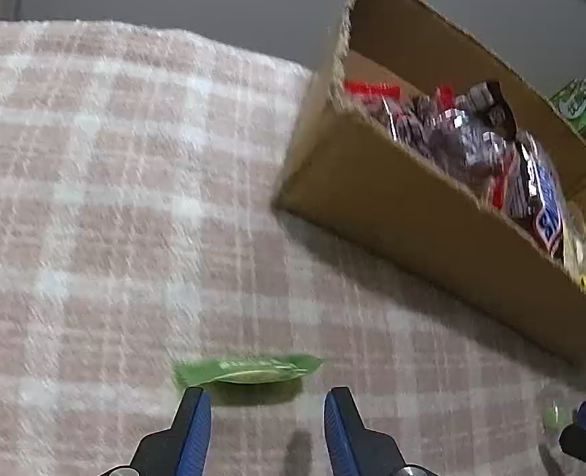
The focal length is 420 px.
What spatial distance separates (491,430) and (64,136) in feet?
0.812

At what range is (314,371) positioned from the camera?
0.155m

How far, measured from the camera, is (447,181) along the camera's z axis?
141mm

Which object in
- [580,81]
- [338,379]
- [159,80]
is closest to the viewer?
[338,379]

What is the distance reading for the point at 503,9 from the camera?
2.020 ft

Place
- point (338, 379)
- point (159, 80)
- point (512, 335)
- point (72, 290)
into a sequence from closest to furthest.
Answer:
1. point (72, 290)
2. point (338, 379)
3. point (159, 80)
4. point (512, 335)

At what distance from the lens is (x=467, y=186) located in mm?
180

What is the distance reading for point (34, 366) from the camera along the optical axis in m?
0.112

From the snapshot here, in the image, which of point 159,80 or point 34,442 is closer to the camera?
point 34,442

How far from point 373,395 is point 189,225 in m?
0.102

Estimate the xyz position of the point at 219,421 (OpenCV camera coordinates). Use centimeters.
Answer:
(-2.5, 6.2, 12.9)

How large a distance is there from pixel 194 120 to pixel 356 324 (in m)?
0.119

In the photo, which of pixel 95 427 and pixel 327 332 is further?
pixel 327 332

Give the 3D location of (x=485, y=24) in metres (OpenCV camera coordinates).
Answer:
(0.364, -0.412, 0.650)

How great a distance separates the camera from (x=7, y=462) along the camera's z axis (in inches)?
3.63

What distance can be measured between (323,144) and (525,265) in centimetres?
10.3

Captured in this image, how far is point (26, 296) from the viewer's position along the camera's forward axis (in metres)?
0.121

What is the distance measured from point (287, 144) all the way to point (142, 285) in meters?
0.105

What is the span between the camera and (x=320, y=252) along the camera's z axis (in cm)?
18.4

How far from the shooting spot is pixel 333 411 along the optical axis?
0.104 meters

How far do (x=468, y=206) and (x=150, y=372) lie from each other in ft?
0.424

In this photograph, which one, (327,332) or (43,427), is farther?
(327,332)

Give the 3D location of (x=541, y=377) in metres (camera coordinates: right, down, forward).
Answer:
(0.158, 0.081, 0.217)
